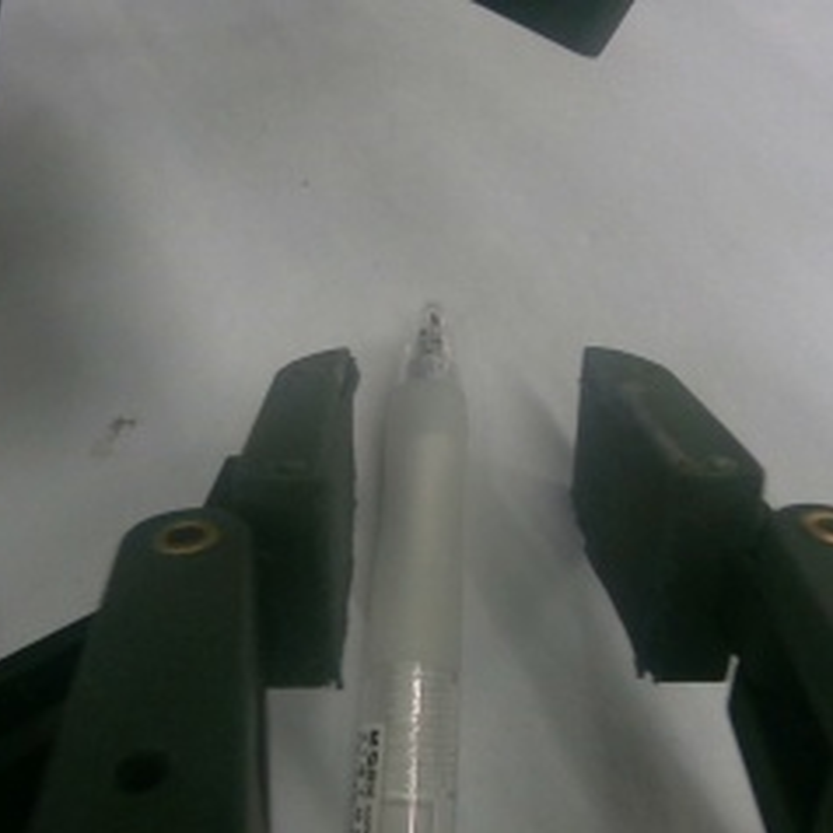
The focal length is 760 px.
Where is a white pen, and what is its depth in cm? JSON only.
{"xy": [411, 677], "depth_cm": 9.4}
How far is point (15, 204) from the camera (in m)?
0.133
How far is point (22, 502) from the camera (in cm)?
10.7
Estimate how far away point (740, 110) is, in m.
0.147
